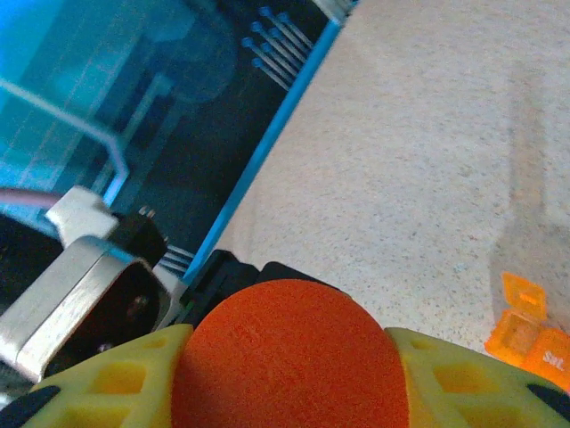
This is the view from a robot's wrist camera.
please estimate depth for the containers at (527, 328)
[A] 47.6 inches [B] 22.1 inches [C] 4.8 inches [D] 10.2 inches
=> [D]
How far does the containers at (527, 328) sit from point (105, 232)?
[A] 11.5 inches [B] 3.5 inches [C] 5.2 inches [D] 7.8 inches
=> [A]
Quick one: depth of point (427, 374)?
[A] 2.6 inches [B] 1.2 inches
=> [A]
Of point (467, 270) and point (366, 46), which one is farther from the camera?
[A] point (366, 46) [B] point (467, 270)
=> [A]
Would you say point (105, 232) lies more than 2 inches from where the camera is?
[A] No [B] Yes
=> [B]
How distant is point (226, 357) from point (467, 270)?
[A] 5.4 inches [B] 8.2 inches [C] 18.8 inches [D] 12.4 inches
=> [D]
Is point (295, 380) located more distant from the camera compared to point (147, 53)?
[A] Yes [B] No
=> [B]
